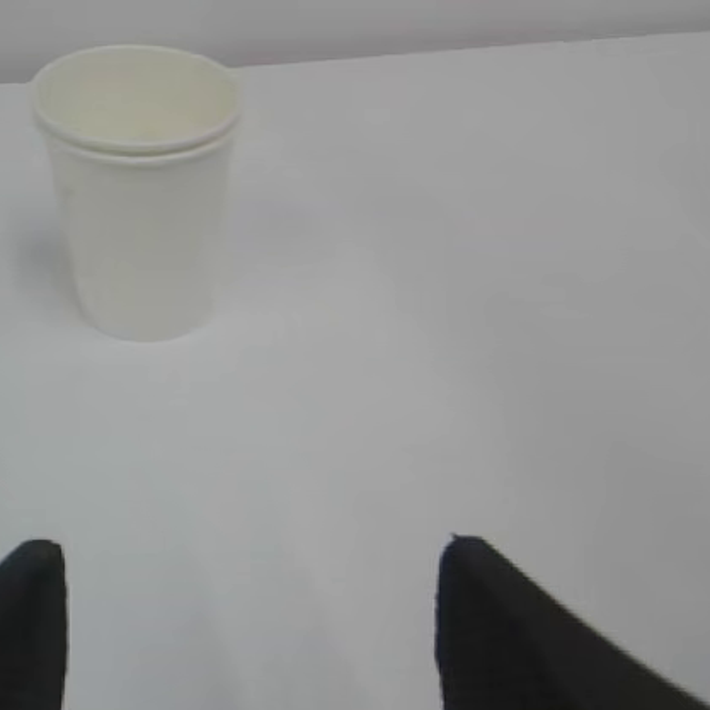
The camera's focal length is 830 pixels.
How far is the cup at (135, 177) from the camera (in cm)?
29.7
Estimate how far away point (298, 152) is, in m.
0.429
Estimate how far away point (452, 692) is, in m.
0.112
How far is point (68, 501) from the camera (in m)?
0.255
